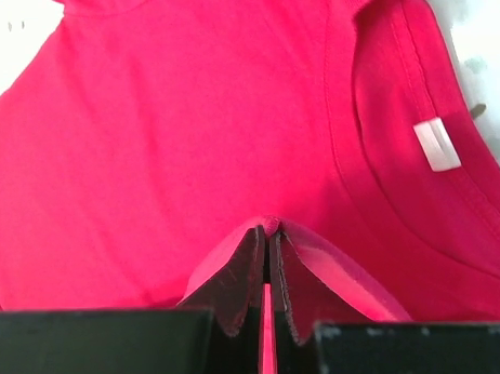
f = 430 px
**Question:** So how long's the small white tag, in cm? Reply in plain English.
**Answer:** Best guess, 2.5 cm.

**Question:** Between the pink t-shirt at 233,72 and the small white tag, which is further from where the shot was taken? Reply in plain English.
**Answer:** The pink t-shirt is farther.

